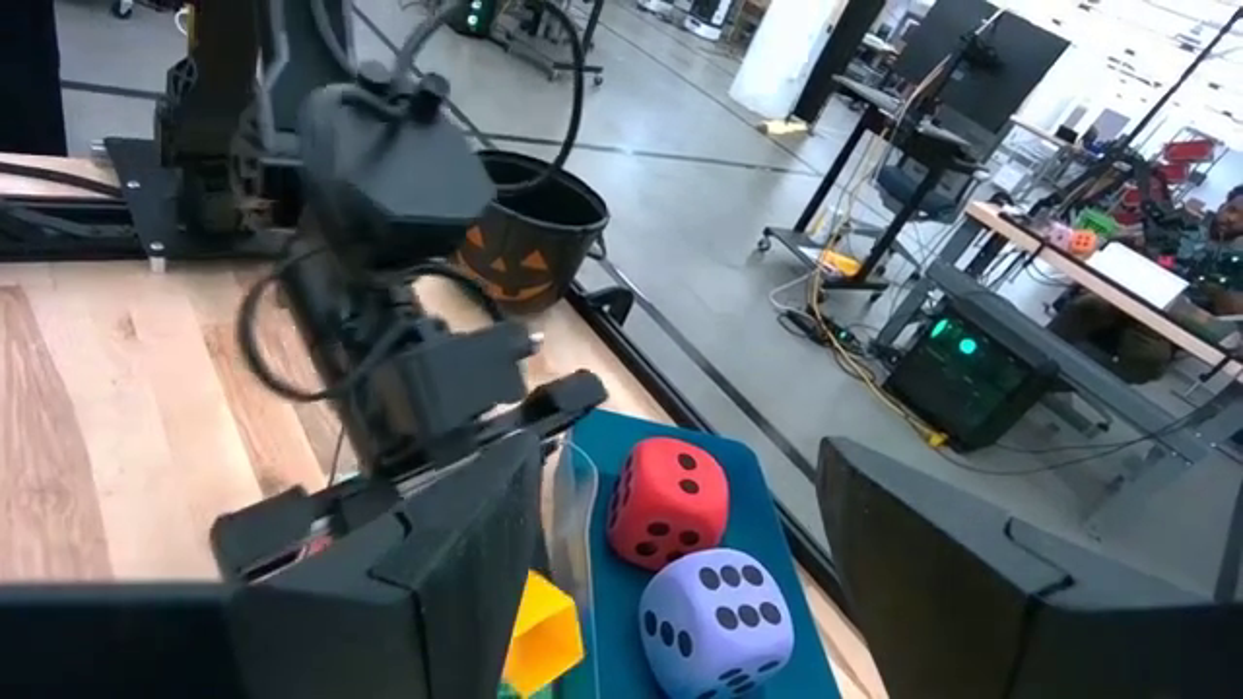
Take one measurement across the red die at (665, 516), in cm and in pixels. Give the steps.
Real span ≈ 10.5 cm
Edges: (649, 567), (690, 445)
Span in the image = √((690 − 649)² + (567 − 445)²) = 129 px
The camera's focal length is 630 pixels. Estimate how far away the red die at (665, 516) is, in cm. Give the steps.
Distance from the camera = focal length × real span ÷ span in the image = 630 × 10.5 ÷ 129 = 51.3 cm
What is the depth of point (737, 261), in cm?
368.4
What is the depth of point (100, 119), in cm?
247.8
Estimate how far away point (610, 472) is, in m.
0.581
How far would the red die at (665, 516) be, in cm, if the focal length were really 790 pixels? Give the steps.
Distance from the camera = focal length × real span ÷ span in the image = 790 × 10.5 ÷ 129 = 64.3 cm
